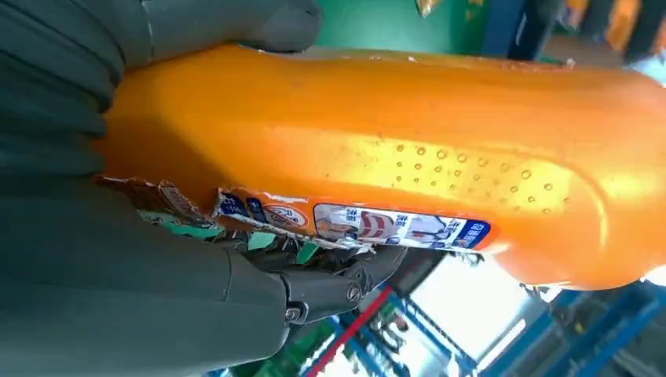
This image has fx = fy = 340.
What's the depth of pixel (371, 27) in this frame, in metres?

0.399 metres.

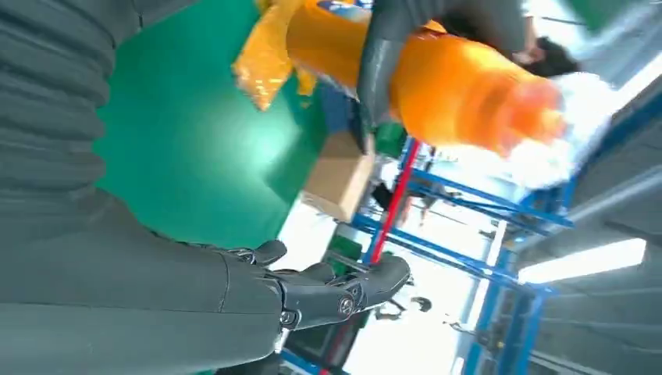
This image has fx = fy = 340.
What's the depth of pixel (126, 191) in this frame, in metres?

0.359 metres.

